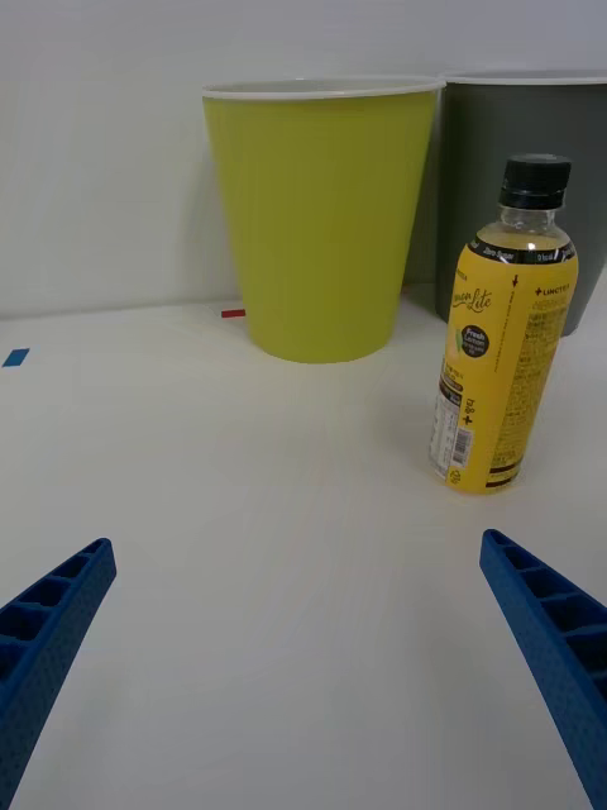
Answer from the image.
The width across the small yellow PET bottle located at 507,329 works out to six centimetres.
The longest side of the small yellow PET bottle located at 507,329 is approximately twenty centimetres.
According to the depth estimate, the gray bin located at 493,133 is forty-one centimetres from the camera.
